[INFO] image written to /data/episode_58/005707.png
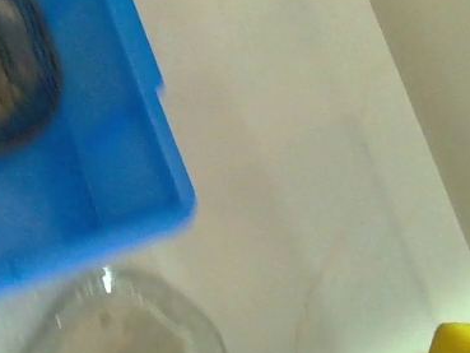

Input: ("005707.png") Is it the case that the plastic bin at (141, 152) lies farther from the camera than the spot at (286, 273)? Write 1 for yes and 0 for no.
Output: 0
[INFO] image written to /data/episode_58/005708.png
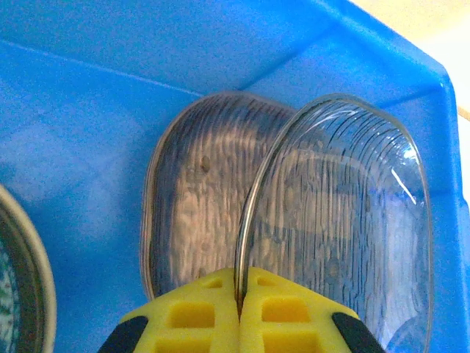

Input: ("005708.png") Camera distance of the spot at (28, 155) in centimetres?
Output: 13 cm
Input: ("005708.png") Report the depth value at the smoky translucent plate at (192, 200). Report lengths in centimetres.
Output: 16 cm
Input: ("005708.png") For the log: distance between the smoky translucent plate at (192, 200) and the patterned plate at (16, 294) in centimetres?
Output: 8 cm
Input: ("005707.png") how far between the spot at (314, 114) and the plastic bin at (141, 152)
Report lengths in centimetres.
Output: 27 cm
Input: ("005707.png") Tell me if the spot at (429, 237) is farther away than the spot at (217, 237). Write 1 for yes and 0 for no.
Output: 1
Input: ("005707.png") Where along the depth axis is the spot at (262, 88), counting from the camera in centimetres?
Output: 48 cm
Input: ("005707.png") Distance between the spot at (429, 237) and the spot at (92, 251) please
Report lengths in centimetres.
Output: 44 cm
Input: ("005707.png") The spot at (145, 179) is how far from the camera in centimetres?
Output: 29 cm
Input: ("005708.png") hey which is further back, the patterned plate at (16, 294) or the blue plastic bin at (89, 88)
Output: The blue plastic bin
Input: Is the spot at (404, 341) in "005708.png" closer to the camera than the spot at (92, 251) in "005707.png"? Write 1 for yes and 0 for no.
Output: 1
